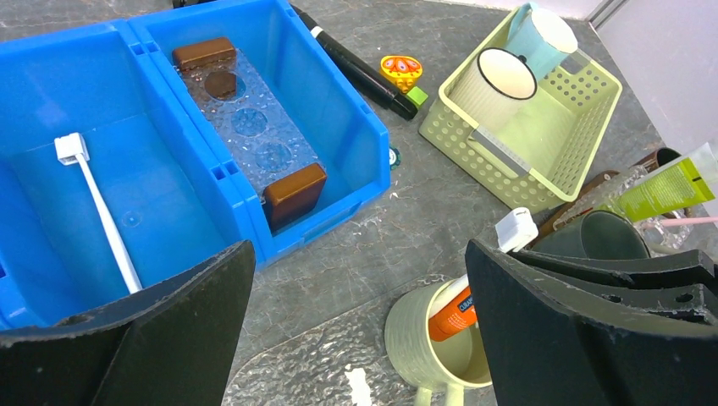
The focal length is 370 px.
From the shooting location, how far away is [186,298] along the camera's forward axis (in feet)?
0.30

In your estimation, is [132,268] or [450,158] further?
[450,158]

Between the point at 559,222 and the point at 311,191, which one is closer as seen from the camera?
the point at 311,191

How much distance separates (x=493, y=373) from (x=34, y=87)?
39.8cm

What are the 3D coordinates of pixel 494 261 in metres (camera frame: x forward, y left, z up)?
(0.117, -0.042, -0.018)

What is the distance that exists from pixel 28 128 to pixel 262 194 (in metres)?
0.22

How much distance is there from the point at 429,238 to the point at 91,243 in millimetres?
347

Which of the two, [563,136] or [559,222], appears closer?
[559,222]

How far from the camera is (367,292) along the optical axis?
39.4cm

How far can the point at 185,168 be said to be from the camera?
36.5cm

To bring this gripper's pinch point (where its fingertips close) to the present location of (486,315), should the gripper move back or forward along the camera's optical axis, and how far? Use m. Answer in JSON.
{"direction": "back", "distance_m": 0.023}

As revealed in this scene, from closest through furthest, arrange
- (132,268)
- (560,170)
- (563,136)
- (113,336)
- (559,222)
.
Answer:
1. (113,336)
2. (132,268)
3. (559,222)
4. (560,170)
5. (563,136)

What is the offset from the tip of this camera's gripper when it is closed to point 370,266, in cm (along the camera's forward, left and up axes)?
(25.8, -0.8, -5.0)

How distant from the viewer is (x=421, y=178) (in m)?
0.48

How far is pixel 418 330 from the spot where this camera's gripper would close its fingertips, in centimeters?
19.1

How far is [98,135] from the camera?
0.37 metres

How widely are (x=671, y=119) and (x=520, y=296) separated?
84.7 cm

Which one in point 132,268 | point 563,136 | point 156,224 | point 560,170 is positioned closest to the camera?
point 132,268

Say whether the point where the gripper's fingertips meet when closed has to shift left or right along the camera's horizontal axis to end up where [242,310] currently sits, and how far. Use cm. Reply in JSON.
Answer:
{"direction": "left", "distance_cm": 4.2}

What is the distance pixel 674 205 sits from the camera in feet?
1.22

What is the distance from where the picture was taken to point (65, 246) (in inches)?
12.75

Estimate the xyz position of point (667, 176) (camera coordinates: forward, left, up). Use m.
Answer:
(0.374, -0.312, 0.029)

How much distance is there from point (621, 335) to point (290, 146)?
32.8 centimetres

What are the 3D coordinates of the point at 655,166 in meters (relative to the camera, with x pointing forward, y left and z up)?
(0.456, -0.366, 0.048)

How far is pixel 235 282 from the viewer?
12.6 centimetres

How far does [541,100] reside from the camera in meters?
0.62

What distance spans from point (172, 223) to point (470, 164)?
14.16 inches
